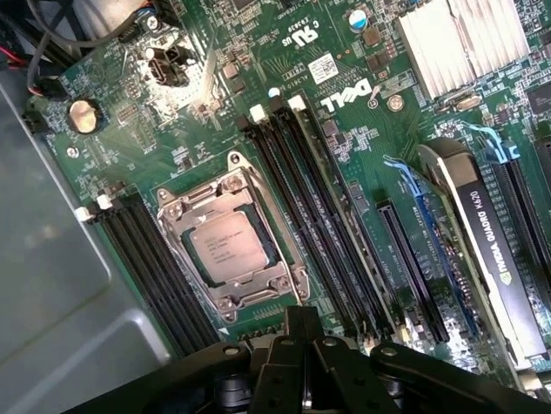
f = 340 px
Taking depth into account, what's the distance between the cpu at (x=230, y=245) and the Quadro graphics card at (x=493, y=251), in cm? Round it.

14

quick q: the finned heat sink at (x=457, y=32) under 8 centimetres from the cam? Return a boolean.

false

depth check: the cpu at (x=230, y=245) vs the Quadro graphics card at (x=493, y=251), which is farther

cpu

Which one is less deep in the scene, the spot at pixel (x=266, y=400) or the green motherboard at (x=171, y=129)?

spot at pixel (x=266, y=400)

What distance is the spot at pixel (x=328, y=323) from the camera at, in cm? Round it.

22

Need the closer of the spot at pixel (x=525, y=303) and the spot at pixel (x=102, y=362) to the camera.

spot at pixel (x=525, y=303)

